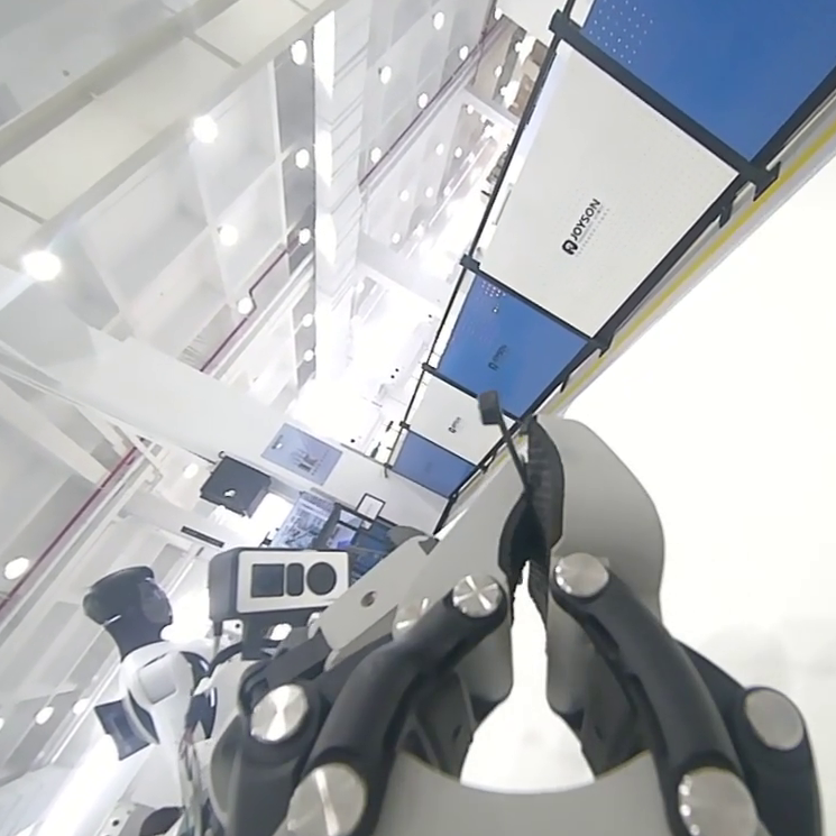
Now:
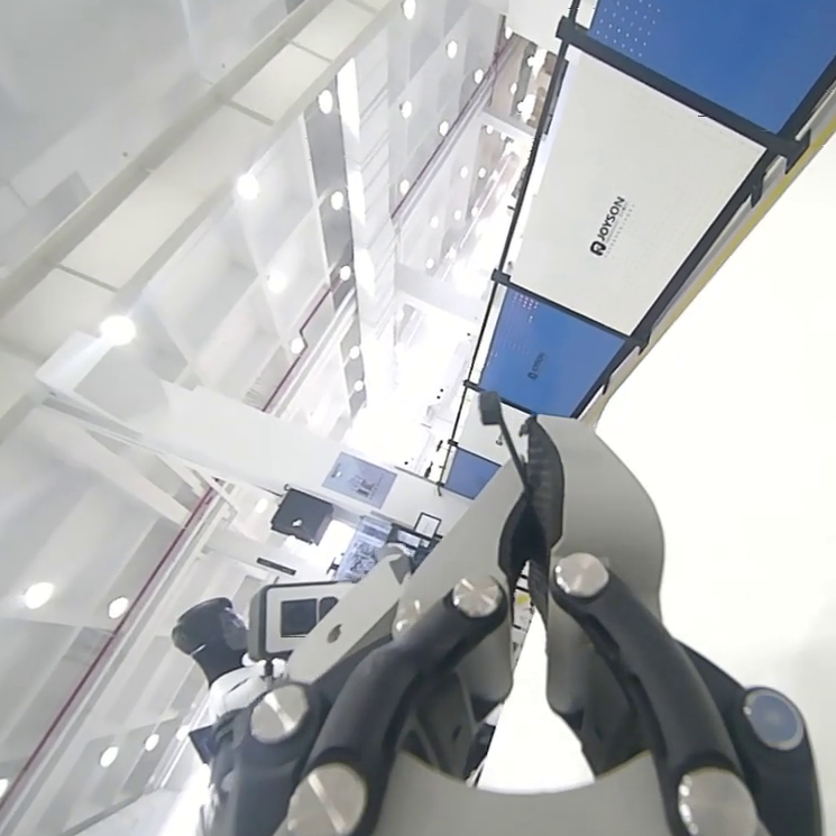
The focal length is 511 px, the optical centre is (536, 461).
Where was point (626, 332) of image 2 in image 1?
[589, 334]
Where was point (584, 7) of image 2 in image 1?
[579, 4]
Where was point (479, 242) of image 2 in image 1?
[449, 223]
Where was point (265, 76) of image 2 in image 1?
[234, 14]
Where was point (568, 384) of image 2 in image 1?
[527, 378]
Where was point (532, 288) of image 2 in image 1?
[500, 278]
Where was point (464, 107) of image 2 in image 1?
[445, 82]
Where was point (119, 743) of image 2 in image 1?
[6, 714]
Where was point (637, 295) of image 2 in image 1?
[604, 299]
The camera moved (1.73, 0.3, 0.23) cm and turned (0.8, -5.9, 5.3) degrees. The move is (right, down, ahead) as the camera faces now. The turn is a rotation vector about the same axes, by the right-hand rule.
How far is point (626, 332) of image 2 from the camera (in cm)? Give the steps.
Same point in image 1: (589, 334)
Lens distortion: small
Without the rotation = (589, 334) rotated by (-0.8, 5.9, -5.3) degrees = (631, 333)
Parallax in x = 631 − 626 = 5 px, too small to triangulate
Depth by eye ≈ 307.2 cm
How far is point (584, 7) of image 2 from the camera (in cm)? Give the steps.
Same point in image 1: (579, 4)
Lens distortion: small
Without the rotation = (579, 4) rotated by (-0.8, 5.9, -5.3) degrees = (589, 8)
Parallax in x = 589 − 584 = 5 px, too small to triangulate
Depth by eye ≈ 185.0 cm
